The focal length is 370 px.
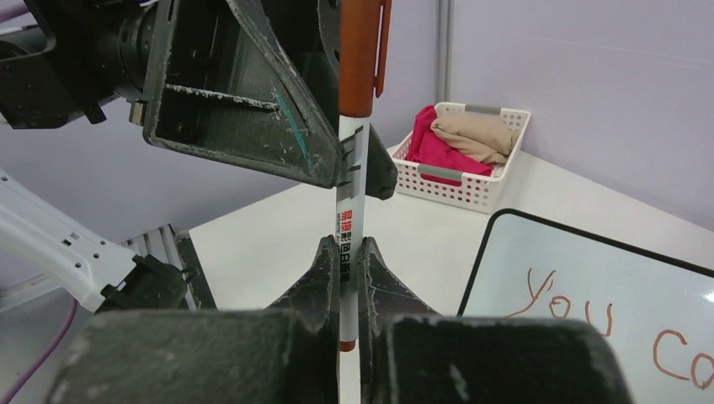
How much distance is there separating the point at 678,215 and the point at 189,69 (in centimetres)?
77.1

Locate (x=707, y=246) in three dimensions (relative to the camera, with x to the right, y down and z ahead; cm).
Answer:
(53.0, 6.5, 54.3)

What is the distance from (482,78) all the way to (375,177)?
80.8 centimetres

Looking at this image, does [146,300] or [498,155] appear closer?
[146,300]

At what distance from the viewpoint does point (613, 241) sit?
31.0 centimetres

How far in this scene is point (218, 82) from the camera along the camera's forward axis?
0.15 metres

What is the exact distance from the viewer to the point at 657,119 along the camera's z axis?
1.917 feet

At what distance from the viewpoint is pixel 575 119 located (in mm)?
697

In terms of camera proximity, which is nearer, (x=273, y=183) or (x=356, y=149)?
(x=356, y=149)

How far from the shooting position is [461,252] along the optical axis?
586 mm

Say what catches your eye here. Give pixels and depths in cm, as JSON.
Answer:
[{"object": "white-barrelled marker pen", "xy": [349, 210], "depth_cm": 12.3}]

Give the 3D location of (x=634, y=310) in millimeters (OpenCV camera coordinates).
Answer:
(232, 89, 299)

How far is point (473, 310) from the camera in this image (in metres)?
0.38

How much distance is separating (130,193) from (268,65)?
66.7 centimetres

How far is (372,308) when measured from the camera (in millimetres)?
79

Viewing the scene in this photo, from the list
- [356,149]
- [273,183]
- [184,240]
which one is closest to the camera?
[356,149]

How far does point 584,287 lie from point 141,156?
2.283 feet

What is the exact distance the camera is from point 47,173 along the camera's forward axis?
0.59 m
